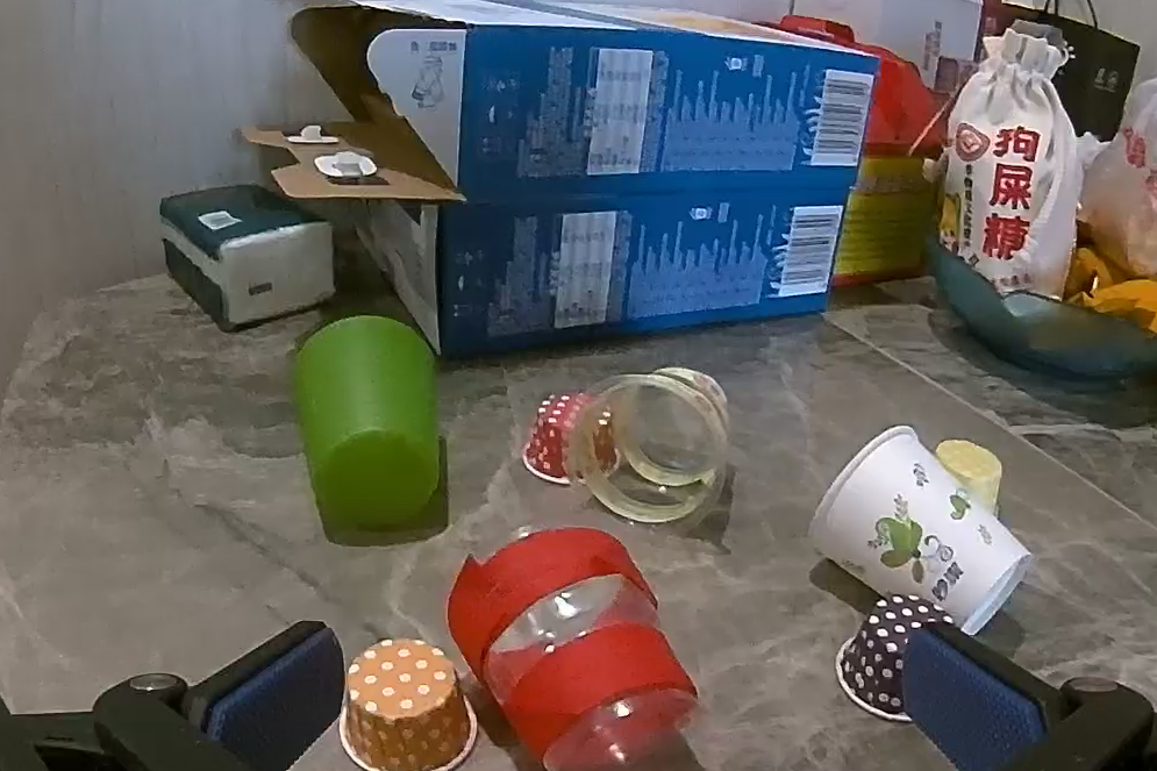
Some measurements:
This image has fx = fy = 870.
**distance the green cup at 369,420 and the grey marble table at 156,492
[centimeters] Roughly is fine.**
13 centimeters

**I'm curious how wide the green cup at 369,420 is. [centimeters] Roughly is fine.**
6 centimeters

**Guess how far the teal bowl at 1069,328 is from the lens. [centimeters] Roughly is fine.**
54 centimeters

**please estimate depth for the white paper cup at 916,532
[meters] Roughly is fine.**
0.34 meters

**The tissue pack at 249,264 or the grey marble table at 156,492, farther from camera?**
the tissue pack

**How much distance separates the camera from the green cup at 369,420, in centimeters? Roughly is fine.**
36 centimeters

